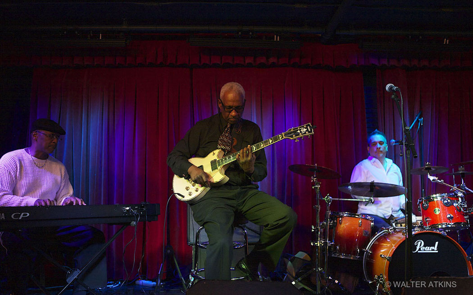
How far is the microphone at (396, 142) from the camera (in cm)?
336.1
